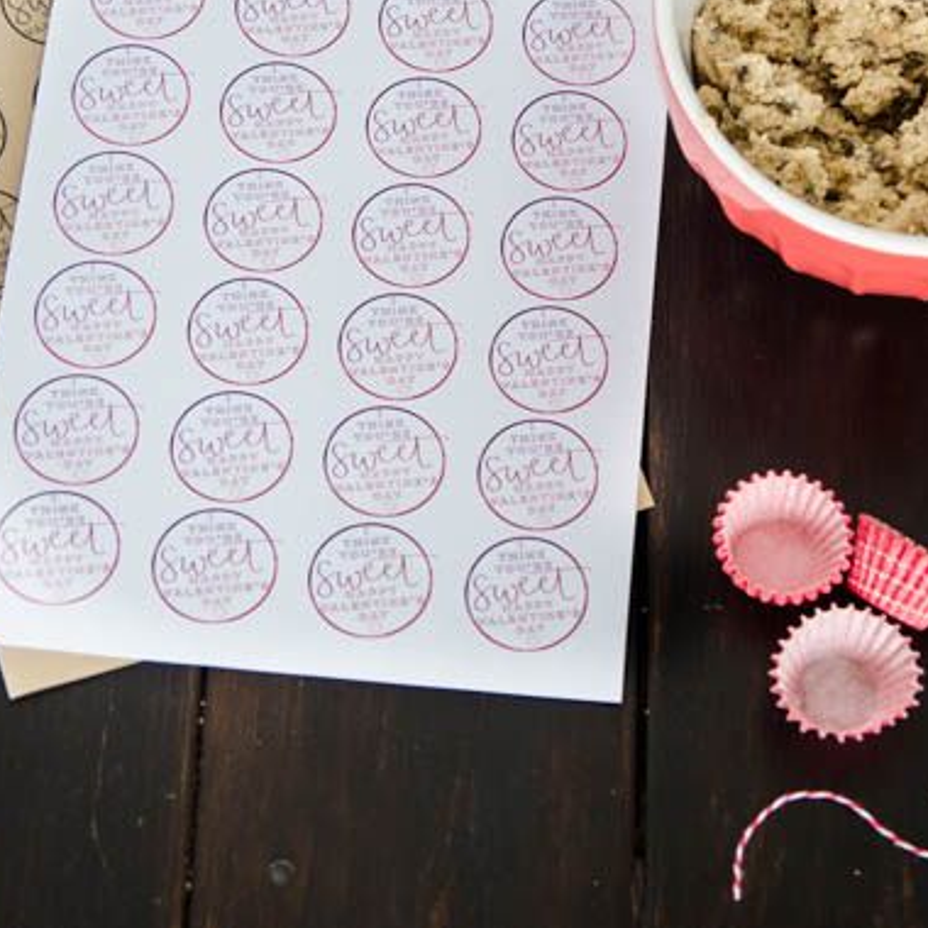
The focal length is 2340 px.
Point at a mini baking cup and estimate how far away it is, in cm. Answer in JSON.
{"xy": [846, 675], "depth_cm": 80.0}
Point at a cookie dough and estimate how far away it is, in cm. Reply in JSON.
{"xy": [904, 86], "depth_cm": 76.8}
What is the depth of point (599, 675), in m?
0.798
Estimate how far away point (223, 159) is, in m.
0.832
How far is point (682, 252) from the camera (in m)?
0.829
